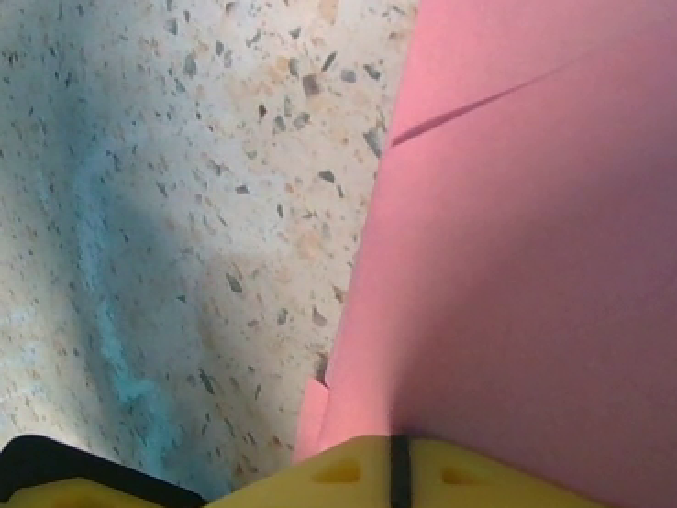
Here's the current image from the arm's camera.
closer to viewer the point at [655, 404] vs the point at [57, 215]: the point at [655, 404]
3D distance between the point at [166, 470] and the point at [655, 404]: 0.125 meters
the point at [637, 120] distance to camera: 0.058 meters
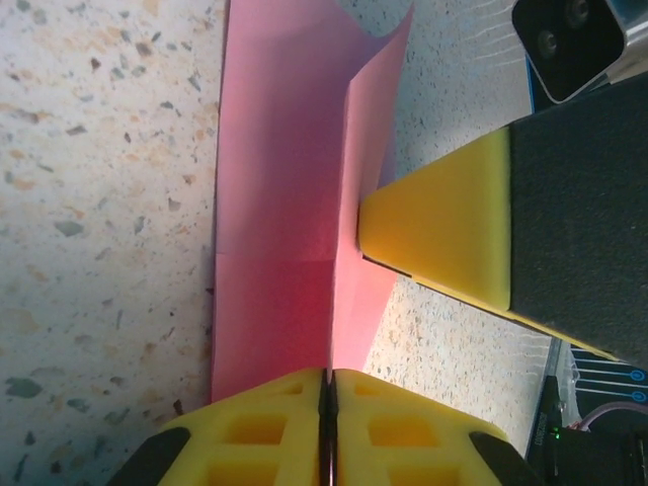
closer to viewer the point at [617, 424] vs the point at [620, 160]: the point at [620, 160]
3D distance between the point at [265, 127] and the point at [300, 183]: 0.019 meters
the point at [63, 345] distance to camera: 0.066 meters
